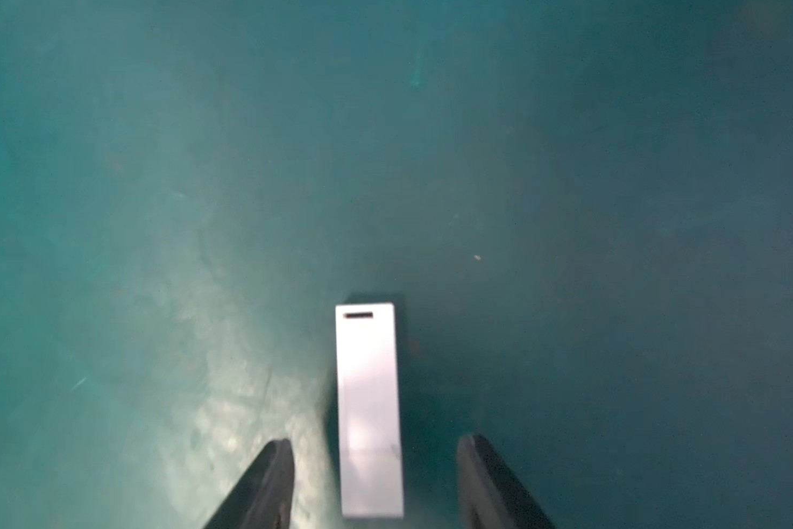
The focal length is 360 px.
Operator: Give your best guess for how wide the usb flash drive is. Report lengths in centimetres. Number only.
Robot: 1.8
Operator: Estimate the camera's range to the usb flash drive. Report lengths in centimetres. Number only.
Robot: 10.4
